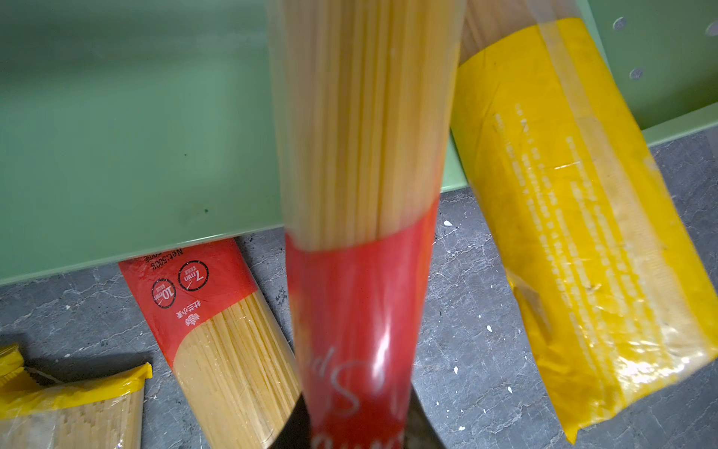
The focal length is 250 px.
Along the camera's axes (x forward, y left, z up), how many centimeters is the yellow spaghetti pack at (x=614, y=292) from the gripper's fingertips in x, in y, and in z? Make each value positive if it lies on that axis's positive side of the fingertips.
(-0.9, -8.8, 2.6)
